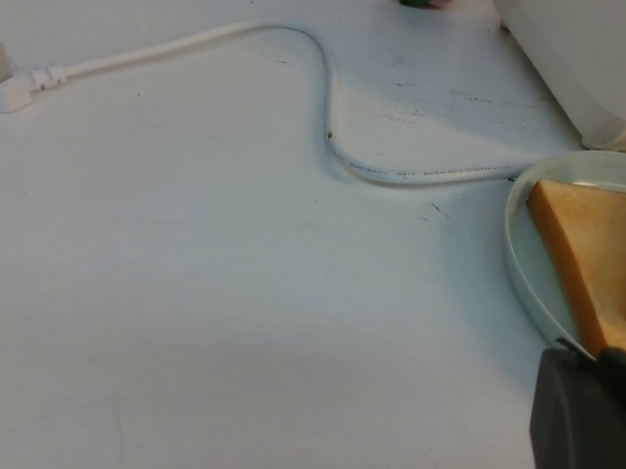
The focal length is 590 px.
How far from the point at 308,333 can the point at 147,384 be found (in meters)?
0.062

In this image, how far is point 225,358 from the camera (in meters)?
0.220

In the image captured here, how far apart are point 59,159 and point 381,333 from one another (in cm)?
16.6

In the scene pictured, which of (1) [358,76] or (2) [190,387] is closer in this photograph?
(2) [190,387]

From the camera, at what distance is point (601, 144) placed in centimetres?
35.2

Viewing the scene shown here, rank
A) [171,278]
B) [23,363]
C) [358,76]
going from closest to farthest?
[23,363] < [171,278] < [358,76]

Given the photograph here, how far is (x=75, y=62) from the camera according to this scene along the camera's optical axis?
0.335 metres

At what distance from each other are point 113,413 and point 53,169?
12.7 centimetres

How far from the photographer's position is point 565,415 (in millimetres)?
92

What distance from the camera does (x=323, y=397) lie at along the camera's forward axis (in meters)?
0.215

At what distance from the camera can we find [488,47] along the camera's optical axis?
45.4cm

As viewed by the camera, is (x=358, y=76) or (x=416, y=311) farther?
(x=358, y=76)

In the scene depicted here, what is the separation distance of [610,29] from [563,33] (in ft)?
0.160

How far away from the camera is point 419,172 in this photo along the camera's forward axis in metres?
0.317

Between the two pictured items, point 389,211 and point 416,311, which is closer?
point 416,311

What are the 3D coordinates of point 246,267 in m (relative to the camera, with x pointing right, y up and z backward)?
(-0.028, -0.014, -0.253)

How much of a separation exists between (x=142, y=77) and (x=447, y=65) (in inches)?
8.29

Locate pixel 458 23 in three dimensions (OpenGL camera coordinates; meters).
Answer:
(0.118, 0.173, -0.476)

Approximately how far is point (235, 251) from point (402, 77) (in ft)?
0.663

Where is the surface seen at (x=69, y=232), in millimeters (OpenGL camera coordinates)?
(-99, 1, -249)

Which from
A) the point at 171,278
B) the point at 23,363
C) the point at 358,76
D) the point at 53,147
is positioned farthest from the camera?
the point at 358,76

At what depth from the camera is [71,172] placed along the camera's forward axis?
0.902 feet

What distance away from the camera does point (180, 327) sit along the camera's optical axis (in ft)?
0.742
